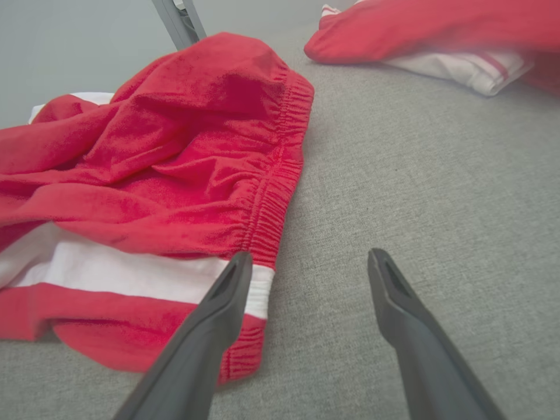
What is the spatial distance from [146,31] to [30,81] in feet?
0.934

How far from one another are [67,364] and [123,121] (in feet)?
0.425

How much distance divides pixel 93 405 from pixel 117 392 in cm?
1.2

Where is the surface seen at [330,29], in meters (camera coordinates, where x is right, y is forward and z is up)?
(0.043, 0.237, 0.154)

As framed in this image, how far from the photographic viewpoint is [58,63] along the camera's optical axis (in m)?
0.614

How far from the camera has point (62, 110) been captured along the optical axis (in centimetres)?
22.7

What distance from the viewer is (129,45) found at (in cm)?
59.8

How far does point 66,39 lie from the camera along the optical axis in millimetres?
583

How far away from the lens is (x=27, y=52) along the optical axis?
59.1 cm

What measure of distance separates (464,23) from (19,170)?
0.986ft

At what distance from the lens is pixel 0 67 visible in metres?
0.605

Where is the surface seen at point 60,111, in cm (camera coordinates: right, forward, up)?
(-16.7, 22.7, 7.6)

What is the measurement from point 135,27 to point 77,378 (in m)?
0.653

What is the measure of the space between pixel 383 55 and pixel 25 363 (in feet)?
0.945

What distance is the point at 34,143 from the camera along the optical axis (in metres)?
0.199

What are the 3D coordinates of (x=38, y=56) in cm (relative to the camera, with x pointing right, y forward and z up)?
(-49.3, 60.1, 31.4)

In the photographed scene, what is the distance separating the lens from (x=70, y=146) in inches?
7.65

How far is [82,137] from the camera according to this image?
0.192 m
